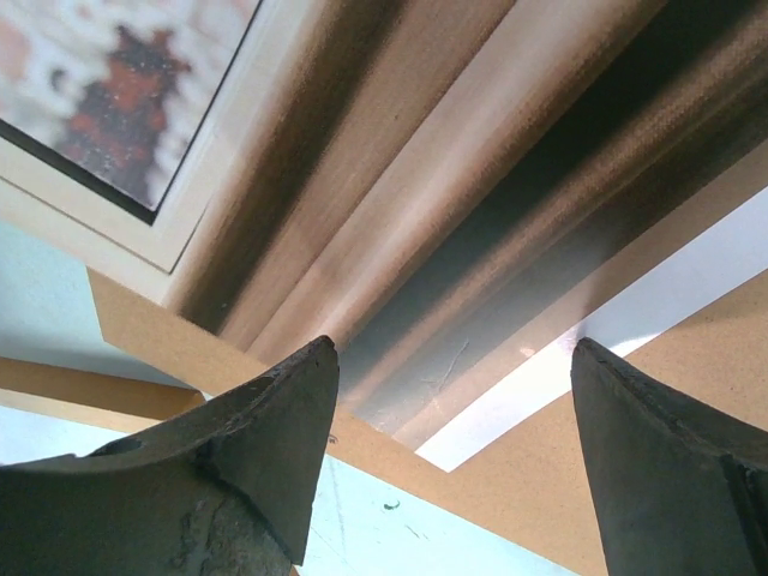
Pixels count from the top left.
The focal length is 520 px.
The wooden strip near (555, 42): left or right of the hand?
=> right
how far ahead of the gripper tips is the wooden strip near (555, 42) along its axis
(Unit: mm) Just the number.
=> 31
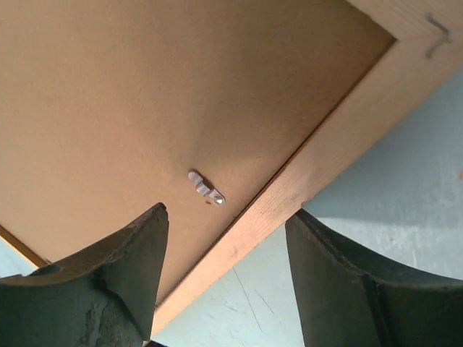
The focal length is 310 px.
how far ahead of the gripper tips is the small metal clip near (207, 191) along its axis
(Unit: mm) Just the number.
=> 13
